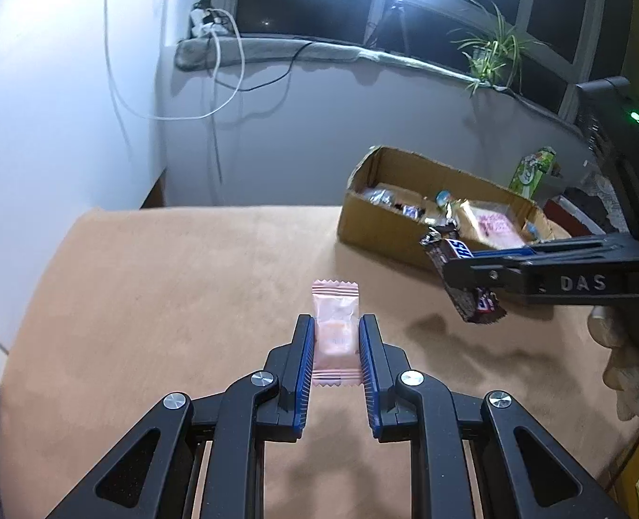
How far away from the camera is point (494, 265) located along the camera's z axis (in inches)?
5.47

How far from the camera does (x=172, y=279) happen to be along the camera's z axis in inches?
9.66

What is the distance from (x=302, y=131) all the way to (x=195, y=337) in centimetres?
60.0

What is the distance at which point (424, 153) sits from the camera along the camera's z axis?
2.462ft

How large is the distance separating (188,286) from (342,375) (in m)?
0.185

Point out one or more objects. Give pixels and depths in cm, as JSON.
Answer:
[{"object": "pink sachet", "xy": [335, 329], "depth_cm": 12.1}, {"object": "tan table", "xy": [153, 294], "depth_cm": 23.0}]

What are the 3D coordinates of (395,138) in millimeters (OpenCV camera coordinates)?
(202, -326, 710)

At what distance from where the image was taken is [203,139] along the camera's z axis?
2.111 feet

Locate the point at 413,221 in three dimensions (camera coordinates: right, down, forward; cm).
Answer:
(8.5, -3.5, 25.3)

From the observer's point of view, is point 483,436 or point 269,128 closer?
point 483,436

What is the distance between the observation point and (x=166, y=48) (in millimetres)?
461

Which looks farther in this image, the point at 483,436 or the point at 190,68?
the point at 190,68

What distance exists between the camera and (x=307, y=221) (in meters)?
0.333

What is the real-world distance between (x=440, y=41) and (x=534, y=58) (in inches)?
52.29

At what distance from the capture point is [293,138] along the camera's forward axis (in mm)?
680

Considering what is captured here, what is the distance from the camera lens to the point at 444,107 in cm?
65.7

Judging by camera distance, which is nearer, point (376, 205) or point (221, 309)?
point (221, 309)

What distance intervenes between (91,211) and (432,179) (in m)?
0.491
